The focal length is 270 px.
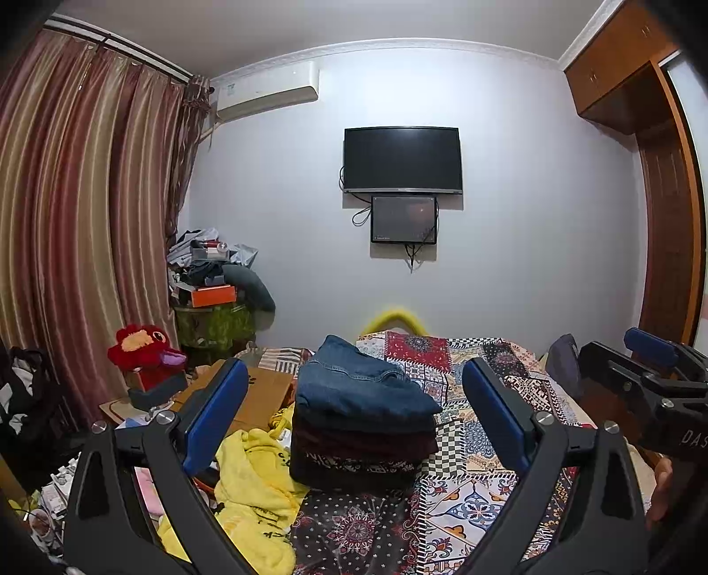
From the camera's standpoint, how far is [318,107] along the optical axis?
5.272 ft

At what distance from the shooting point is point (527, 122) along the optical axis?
4.398ft

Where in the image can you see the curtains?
(80, 221)

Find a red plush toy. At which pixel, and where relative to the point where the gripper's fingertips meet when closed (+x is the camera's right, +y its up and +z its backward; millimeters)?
(142,347), offset (-844, -213, -688)

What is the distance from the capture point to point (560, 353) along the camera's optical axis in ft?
4.529

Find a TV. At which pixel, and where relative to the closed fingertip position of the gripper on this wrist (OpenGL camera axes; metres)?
[403,159], offset (0.297, 0.798, -1.380)

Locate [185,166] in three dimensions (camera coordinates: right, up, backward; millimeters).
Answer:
(-1327, 934, -1683)

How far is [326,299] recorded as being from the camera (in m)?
1.809

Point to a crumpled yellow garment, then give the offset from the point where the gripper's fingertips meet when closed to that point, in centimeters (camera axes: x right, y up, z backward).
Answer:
[252, 487], offset (-19.3, -34.8, -25.4)

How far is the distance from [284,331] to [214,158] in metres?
1.500

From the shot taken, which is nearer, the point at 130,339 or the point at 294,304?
the point at 130,339

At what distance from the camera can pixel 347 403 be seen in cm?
39.3

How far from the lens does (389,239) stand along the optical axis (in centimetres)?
159.3

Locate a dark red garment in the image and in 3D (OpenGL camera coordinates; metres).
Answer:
[363, 438], at (0.015, -0.253, -0.400)

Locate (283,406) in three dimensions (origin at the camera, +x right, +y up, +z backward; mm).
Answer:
(-241, -409, -838)

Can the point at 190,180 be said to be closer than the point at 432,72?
No

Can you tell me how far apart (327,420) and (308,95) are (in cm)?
197.8

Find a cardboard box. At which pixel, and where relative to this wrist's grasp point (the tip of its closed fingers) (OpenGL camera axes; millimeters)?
(261, 389), offset (-324, -330, -734)

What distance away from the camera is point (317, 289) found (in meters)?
1.812

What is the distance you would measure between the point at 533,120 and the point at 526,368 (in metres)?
1.669

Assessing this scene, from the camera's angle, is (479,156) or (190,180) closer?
(479,156)

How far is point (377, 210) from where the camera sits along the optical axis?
1580 mm

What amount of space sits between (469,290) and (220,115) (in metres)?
2.282
